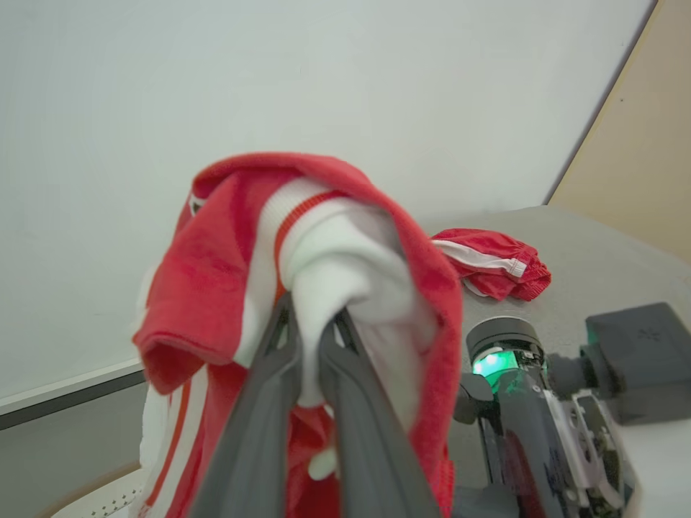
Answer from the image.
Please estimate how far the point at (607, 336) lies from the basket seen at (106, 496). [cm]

53.8 cm

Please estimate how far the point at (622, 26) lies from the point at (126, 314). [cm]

181.6 cm

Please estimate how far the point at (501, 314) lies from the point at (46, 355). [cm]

72.2 cm

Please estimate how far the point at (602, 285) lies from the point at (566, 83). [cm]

87.9 cm

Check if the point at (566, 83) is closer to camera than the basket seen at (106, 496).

no

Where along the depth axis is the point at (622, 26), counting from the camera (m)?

1.332 m

